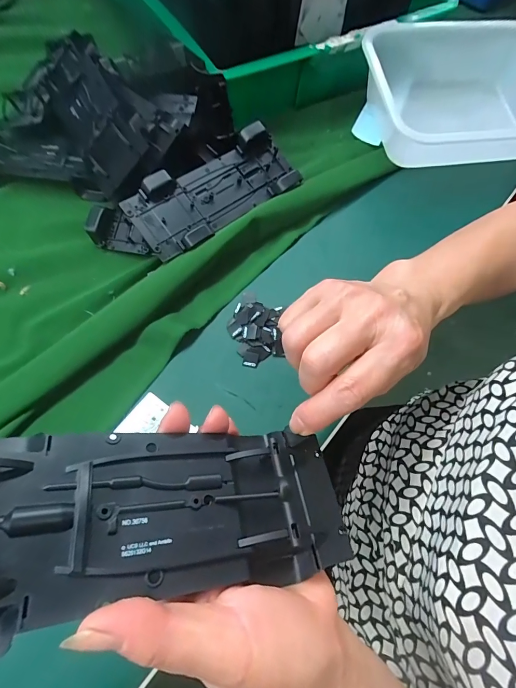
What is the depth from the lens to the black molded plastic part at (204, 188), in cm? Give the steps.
Edge pixels: (137, 231), (278, 149)
Actual size across the line of sight ≈ 17.6 cm
Size in the image = √((278 - 137)² + (231 - 149)²) = 163 px
Focal length ≈ 350 px
Depth = focal length · actual size / size in the image = 350 · 17.6 / 163 = 37.8 cm
